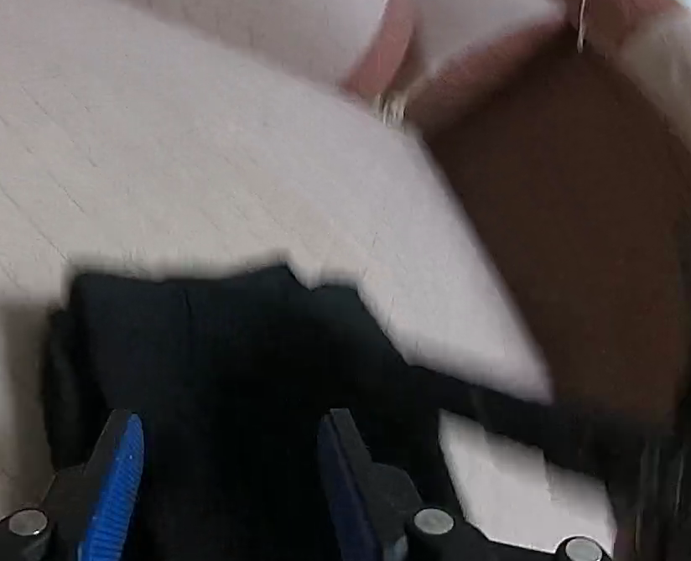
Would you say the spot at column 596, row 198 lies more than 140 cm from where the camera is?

no

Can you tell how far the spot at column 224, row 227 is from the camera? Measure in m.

0.329

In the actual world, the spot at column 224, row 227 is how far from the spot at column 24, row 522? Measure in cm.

27.8

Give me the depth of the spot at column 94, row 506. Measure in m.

0.073

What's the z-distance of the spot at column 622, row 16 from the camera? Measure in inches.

26.7

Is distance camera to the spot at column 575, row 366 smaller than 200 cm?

yes

